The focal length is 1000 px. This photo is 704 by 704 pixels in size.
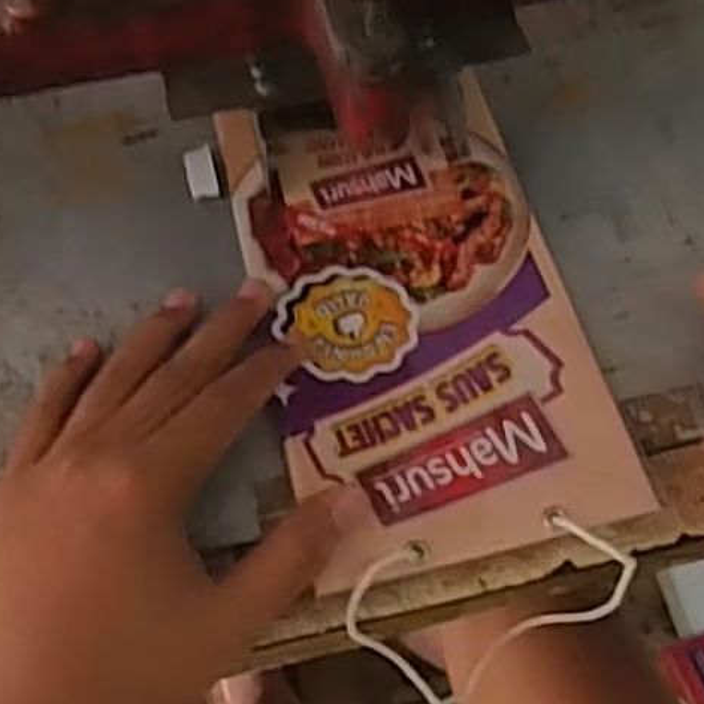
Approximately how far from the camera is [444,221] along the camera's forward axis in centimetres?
42.9

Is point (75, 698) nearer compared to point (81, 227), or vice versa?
point (75, 698)

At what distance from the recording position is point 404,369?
39.4 cm

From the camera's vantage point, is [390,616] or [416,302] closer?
[390,616]

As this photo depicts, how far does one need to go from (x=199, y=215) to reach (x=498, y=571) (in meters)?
0.20

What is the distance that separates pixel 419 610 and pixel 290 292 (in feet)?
0.45

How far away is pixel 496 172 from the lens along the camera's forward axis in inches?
17.40

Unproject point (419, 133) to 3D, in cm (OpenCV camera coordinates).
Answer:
(3.1, -9.9, 45.0)

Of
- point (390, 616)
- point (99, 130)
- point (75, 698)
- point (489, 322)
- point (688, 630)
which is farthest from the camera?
point (688, 630)

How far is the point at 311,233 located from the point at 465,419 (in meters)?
0.11

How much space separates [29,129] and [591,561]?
0.32m

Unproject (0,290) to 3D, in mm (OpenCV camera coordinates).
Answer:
(-146, -26, 416)

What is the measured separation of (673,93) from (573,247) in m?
0.10

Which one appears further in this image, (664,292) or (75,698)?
(664,292)

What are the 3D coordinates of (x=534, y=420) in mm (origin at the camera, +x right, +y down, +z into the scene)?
(69, 26, 379)

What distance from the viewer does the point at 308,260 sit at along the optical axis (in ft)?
1.38

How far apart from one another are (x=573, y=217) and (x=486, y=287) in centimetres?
5.4

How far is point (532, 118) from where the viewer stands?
18.01 inches

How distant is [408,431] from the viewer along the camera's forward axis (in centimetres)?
38.0

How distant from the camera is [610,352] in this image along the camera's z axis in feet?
1.30

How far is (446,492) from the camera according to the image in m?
0.37

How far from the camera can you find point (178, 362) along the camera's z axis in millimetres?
371

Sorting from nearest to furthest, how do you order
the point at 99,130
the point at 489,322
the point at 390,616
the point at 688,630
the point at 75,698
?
the point at 75,698
the point at 390,616
the point at 489,322
the point at 99,130
the point at 688,630
